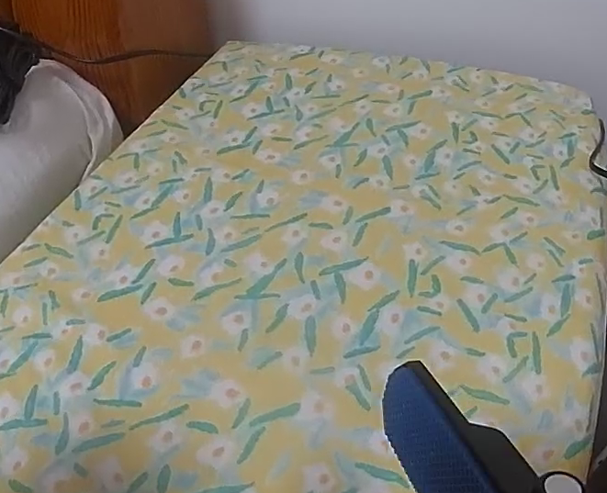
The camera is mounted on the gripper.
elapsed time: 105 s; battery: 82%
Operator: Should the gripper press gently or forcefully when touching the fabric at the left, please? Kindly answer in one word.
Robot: Gently
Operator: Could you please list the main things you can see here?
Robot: Patterned cloth-like surface, wood, pale fabric, cables, gripper
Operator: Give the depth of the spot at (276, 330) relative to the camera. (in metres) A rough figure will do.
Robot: 0.33
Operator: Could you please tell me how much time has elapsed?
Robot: The elapsed time is 105 seconds.
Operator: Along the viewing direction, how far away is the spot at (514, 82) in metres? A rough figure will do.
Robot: 0.51
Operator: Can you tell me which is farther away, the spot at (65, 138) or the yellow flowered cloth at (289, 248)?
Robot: spot at (65, 138)
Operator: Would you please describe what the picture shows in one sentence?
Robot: A flat surface with a yellow, white and green floral pattern sits beside varnished wood and a pale wall, with a blue and black gripper finger reaching in at the lower right.
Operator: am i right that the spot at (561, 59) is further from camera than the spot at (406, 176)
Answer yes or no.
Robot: Yes.
